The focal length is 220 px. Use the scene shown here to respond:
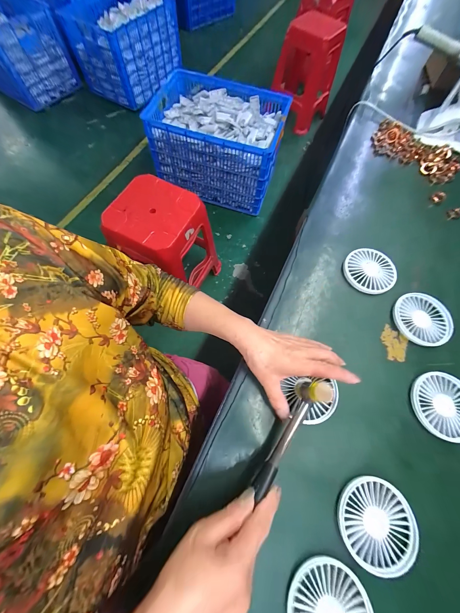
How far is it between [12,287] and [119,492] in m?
0.20

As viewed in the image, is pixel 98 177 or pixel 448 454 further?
pixel 98 177

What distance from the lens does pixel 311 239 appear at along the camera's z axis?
427 millimetres

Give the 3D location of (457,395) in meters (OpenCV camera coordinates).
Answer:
(0.328, 0.129, 0.321)

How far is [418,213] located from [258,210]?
3.076 ft

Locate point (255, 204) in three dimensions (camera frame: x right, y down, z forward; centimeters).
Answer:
(14.6, -58.3, 126.9)

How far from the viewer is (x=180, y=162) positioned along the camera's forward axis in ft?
3.70

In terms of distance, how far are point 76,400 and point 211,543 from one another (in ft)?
0.58

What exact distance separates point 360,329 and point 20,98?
2.15m

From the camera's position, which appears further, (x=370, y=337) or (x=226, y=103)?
(x=226, y=103)

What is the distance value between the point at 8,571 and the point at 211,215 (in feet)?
4.44

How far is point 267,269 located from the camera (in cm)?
119.6

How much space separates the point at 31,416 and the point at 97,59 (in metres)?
1.75

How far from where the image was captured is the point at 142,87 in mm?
1292

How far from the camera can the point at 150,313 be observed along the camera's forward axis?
0.35m

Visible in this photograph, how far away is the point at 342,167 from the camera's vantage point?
1.647 feet

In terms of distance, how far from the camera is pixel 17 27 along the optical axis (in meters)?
1.12

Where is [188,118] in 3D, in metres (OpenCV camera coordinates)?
(-0.197, -0.900, 1.066)

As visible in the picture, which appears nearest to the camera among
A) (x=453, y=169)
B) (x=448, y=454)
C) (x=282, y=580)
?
(x=282, y=580)

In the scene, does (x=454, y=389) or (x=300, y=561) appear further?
(x=454, y=389)

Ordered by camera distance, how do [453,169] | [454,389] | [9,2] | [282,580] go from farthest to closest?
1. [9,2]
2. [453,169]
3. [454,389]
4. [282,580]

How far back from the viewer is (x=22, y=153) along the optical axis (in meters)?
1.45

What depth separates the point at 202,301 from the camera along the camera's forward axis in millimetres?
345
